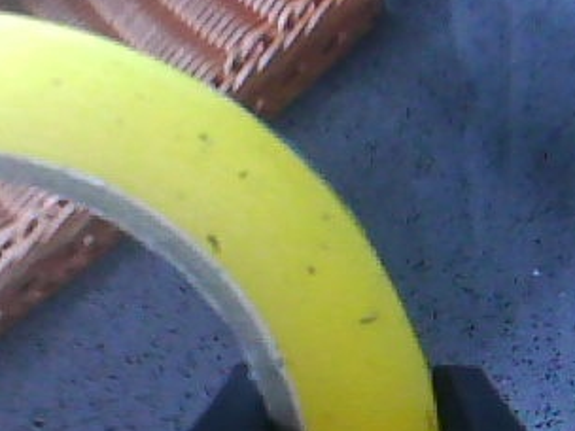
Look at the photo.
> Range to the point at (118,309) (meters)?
Close to 0.364 m.
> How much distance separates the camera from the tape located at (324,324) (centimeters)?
Close to 8.9 cm.
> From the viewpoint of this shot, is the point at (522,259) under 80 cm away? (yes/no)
yes
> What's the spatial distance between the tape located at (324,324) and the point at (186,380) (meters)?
0.261 m
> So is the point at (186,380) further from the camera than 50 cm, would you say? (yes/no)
no
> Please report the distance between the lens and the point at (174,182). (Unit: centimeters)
Around 8.6 cm.
